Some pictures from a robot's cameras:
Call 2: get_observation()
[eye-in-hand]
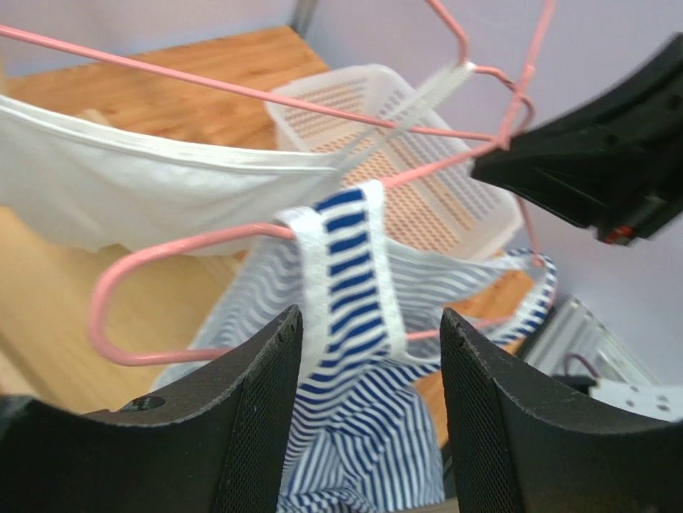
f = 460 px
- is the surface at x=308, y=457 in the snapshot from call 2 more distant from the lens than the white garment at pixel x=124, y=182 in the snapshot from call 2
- yes
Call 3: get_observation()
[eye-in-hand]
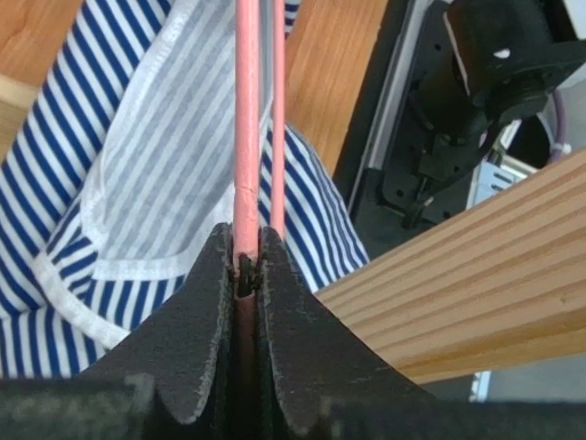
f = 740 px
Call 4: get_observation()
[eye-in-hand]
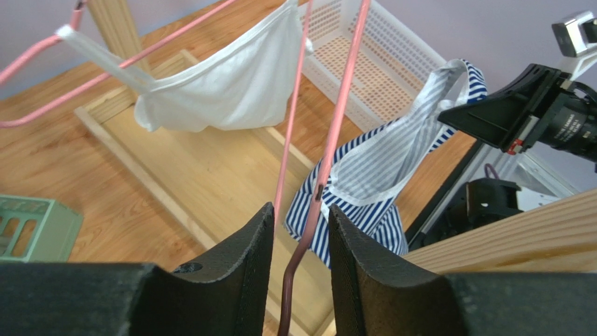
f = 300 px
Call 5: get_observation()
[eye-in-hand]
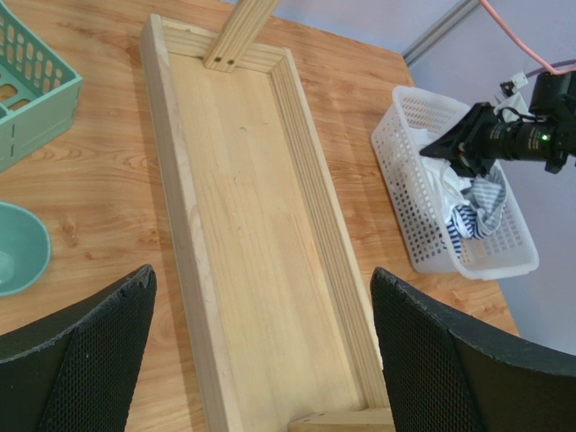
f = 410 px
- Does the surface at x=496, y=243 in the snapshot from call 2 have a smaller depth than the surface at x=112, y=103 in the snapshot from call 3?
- no
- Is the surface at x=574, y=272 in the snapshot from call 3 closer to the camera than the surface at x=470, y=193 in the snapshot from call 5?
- yes
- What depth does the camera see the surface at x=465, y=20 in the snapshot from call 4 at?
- 26.1 inches
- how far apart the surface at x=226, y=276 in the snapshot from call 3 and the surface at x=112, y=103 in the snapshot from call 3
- 10.1 inches
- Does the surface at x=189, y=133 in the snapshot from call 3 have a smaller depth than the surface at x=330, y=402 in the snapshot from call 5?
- yes
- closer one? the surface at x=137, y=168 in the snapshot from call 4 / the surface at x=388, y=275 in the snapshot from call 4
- the surface at x=388, y=275 in the snapshot from call 4
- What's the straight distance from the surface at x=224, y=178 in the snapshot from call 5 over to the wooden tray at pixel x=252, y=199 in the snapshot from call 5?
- 2.0 inches
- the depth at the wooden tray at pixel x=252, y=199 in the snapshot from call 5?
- 22.4 inches
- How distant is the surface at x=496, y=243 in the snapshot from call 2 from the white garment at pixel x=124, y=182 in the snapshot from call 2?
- 19.1 inches
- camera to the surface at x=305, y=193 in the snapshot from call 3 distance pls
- 18.5 inches
